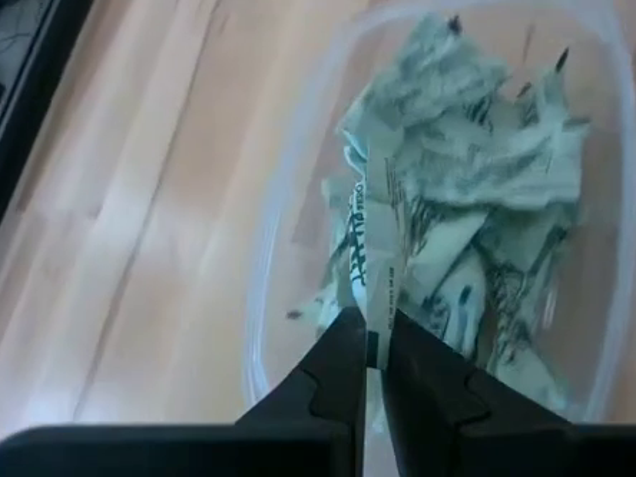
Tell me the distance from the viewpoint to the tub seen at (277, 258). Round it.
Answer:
Roughly 0.20 meters from the viewpoint.
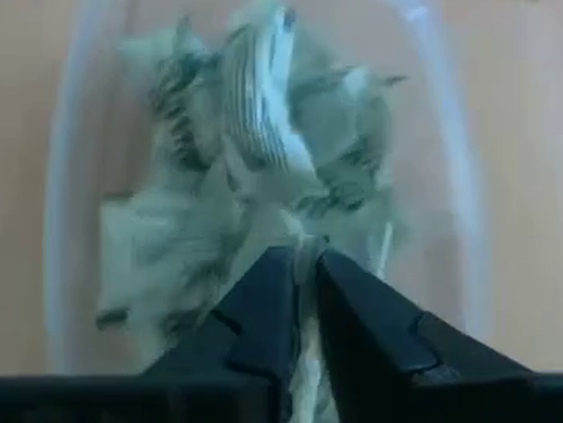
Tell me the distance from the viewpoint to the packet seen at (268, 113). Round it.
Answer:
Roughly 0.11 meters from the viewpoint.
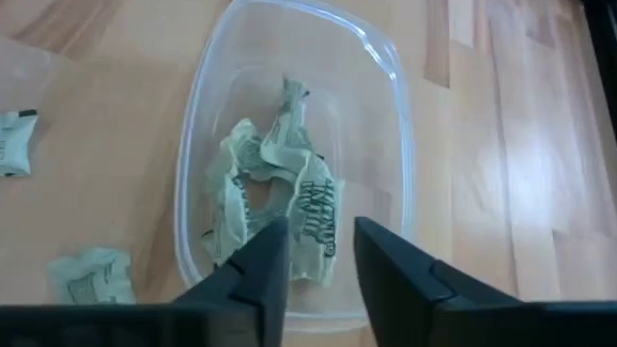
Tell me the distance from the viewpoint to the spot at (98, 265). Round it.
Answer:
Roughly 0.13 meters from the viewpoint.
